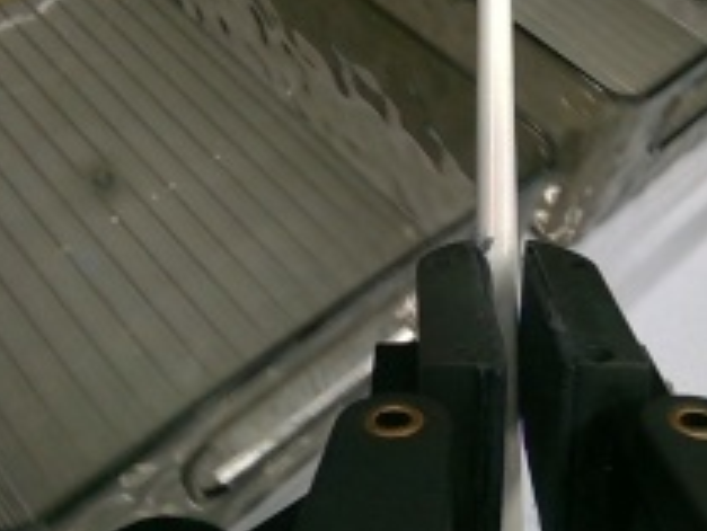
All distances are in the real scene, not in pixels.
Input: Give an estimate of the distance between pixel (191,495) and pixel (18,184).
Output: Somewhere around 6.0 inches.
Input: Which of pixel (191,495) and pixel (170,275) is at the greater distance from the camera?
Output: Pixel (170,275), it's more distant.
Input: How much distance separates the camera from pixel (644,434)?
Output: Roughly 2.7 inches.
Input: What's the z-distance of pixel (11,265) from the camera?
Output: Pixel (11,265) sits about 10.0 inches away.
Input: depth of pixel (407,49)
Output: It's 8.5 inches away.
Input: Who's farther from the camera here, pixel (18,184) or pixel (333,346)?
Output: Pixel (18,184) is the farther one.
